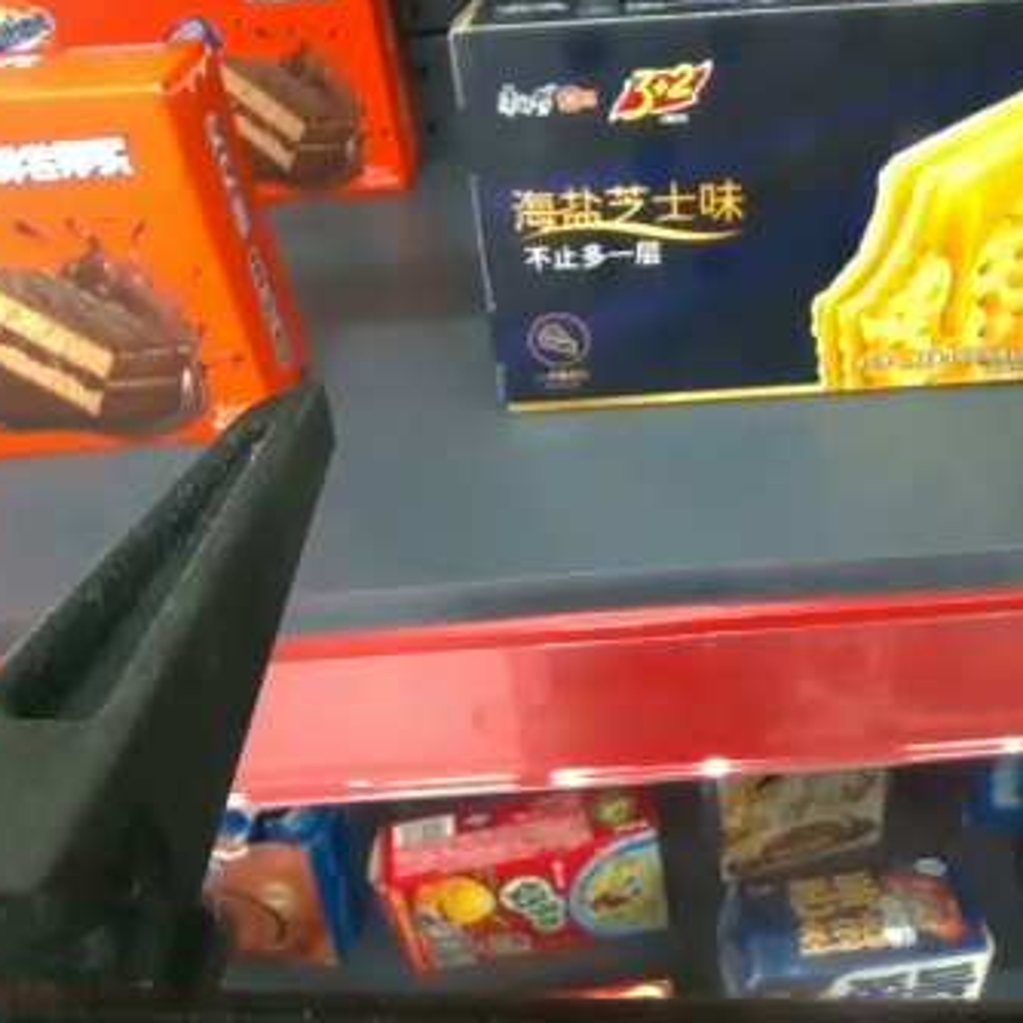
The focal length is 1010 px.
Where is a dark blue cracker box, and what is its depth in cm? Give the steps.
Position in the image: (865, 932)
Endpoints: (721, 928), (984, 928)
Span in pixels = 984 − 721 = 263 px
Physical span ≈ 11.4 cm
Depth = focal length × physical span / span in pixels = 1010 × 11.4 / 263 = 43.8 cm
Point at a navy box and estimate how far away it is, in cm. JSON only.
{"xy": [788, 163], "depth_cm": 24.6}
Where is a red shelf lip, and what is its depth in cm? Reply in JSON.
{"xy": [675, 690], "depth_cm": 23.5}
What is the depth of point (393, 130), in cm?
41.9
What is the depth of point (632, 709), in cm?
23.7
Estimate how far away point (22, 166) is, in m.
0.23
